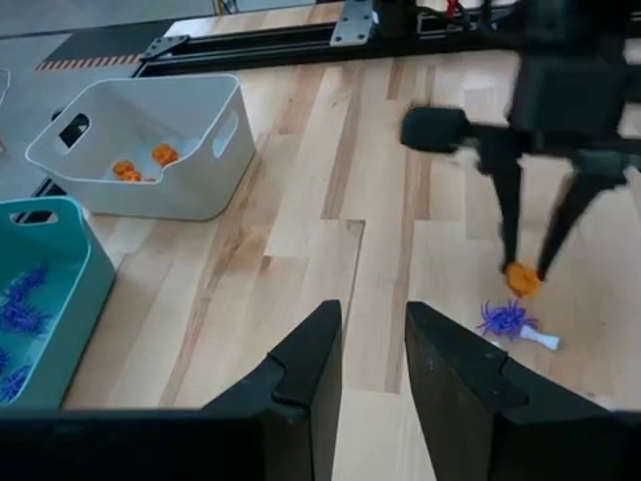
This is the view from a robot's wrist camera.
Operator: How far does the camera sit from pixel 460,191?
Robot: 15.4 inches
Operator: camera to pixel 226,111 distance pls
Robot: 16.1 inches
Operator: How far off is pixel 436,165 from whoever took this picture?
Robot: 16.4 inches
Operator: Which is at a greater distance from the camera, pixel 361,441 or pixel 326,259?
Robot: Pixel 326,259
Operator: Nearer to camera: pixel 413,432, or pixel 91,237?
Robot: Pixel 413,432
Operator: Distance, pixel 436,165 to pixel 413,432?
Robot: 9.8 inches
